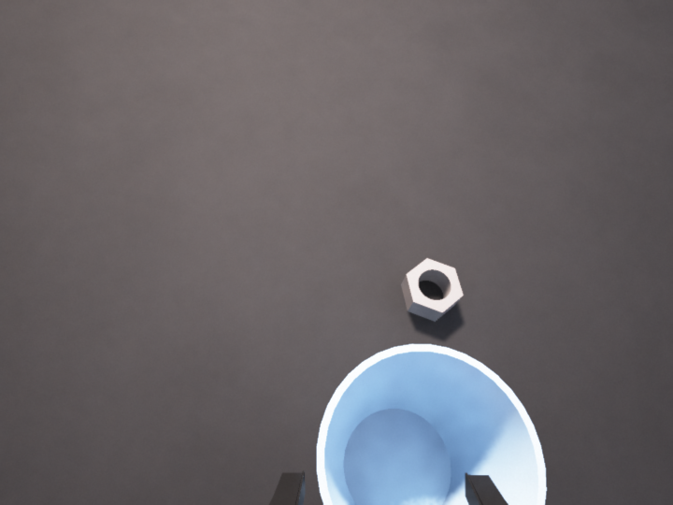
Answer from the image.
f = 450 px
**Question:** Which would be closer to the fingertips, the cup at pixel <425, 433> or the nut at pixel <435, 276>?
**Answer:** Weighing the cup at pixel <425, 433> against the nut at pixel <435, 276>, the one closer to the hand is the cup.

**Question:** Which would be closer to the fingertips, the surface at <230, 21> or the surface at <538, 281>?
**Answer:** Weighing the surface at <230, 21> against the surface at <538, 281>, the one closer to the hand is the surface at <538, 281>.

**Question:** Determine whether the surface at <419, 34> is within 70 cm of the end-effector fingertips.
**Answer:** yep

